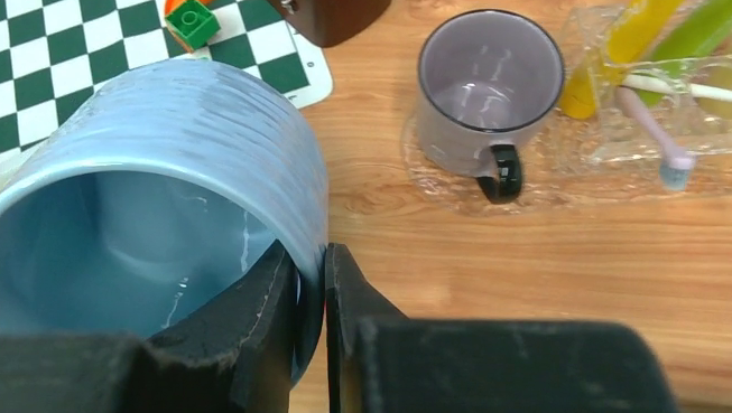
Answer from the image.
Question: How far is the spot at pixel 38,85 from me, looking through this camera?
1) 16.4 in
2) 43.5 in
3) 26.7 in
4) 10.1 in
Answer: 1) 16.4 in

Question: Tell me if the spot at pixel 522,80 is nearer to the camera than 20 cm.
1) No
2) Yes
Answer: 1) No

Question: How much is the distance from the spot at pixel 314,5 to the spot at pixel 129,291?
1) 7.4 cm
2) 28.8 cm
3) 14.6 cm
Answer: 2) 28.8 cm

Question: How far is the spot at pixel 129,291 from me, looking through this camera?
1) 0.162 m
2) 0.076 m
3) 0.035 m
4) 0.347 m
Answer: 1) 0.162 m

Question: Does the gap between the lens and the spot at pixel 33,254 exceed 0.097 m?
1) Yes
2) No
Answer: 1) Yes

